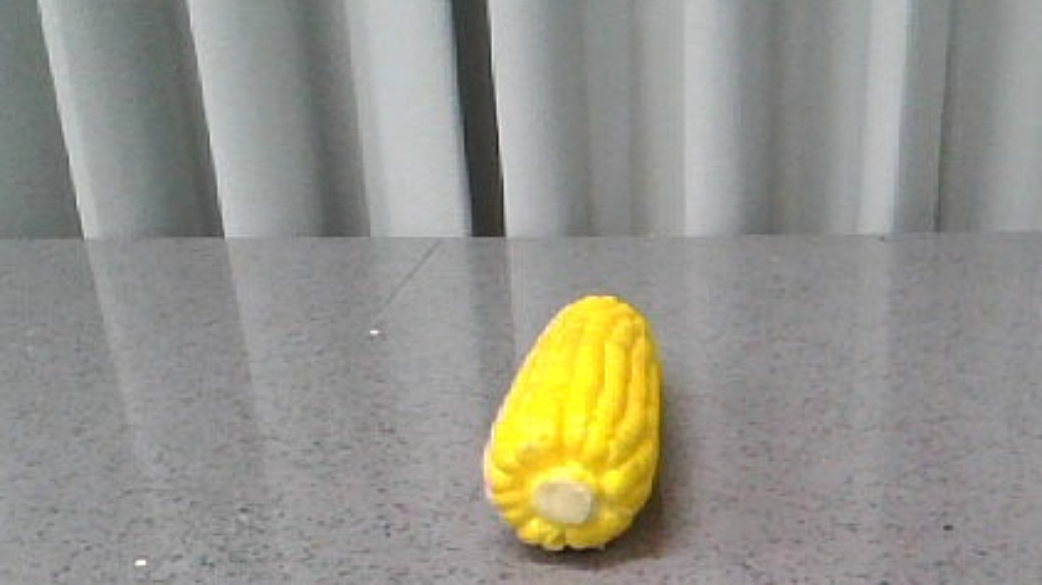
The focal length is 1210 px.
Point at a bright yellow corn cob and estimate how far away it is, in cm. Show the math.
Location: (576, 425)
Edges: (492, 423), (662, 423)
Size in the image = 662 − 492 = 170 px
True size ≈ 5.3 cm
Distance = focal length × true size / size in the image = 1210 × 5.3 / 170 = 37.7 cm
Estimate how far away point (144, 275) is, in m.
0.68
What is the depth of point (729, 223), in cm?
75.3
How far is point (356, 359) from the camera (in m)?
0.54
